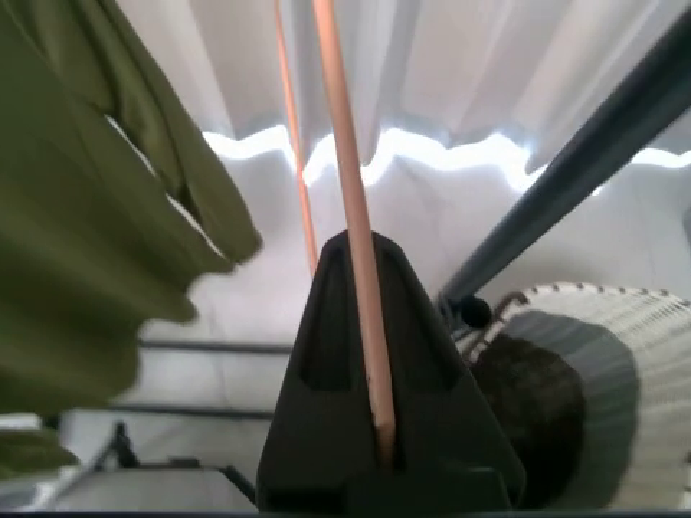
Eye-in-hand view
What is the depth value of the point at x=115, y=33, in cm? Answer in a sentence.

From where the picture was taken, the point at x=115, y=33 is about 32.6 cm away.

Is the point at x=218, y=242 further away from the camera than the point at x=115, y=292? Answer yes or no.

yes

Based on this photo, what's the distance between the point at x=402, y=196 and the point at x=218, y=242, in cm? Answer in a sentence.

The Euclidean distance from the point at x=402, y=196 to the point at x=218, y=242 measures 66.6 cm.

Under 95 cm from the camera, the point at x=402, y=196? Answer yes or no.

no

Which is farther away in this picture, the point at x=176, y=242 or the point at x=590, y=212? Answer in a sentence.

Between the point at x=176, y=242 and the point at x=590, y=212, the greater distance from the camera belongs to the point at x=590, y=212.

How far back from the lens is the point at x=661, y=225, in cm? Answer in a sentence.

The picture puts the point at x=661, y=225 at a depth of 119.7 cm.

